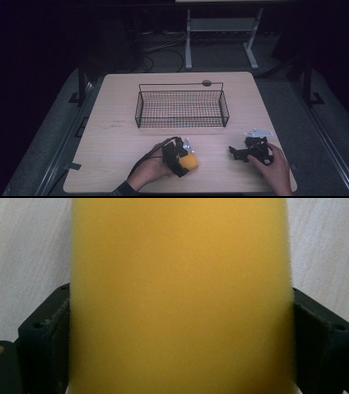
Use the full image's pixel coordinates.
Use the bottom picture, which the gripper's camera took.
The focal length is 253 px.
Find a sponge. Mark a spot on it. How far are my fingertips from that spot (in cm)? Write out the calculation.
Where the fingertips would meet: pixel (173, 296), depth ≈ 11.4 cm
Sponge: pixel (179, 285), depth ≈ 7.4 cm
Ahead = object depth - fingertip depth = 7.4 - 11.4 = -4.0 cm
Right of the fingertips ≈ -0.2 cm
Down from the fingertips ≈ -0.6 cm
Total distance = √(ahead² + right² + down²) = √((-4.0)² + (-0.2)² + (-0.6)²) = 4.0 cm
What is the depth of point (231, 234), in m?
0.077
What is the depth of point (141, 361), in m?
0.073
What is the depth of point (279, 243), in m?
0.079
